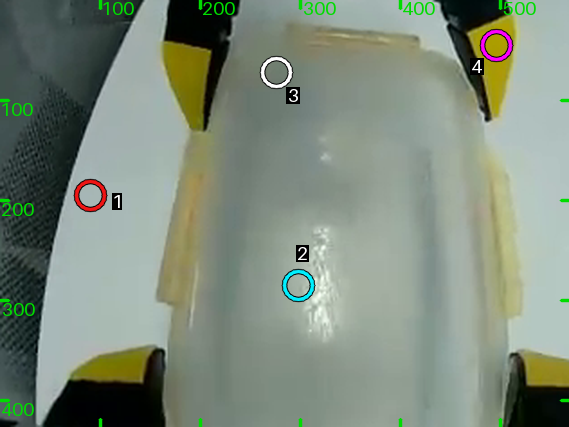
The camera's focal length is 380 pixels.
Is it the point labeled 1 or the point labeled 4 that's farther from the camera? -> point labeled 1
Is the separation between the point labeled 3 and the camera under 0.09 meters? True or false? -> False.
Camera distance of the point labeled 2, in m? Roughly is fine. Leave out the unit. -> 0.16
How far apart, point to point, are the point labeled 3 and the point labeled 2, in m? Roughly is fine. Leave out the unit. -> 0.10
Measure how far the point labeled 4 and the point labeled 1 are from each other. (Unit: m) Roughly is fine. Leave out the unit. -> 0.22
